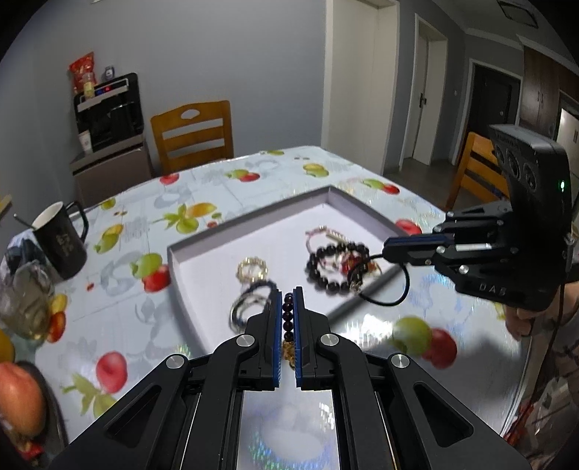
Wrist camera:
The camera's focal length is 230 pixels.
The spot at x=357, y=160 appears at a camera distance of 86.4 inches.
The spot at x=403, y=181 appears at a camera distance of 90.0 inches.
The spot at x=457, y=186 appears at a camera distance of 39.6 inches.
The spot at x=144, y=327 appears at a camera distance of 8.5 inches.
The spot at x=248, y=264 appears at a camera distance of 11.7 inches.
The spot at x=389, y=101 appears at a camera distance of 72.6 inches.
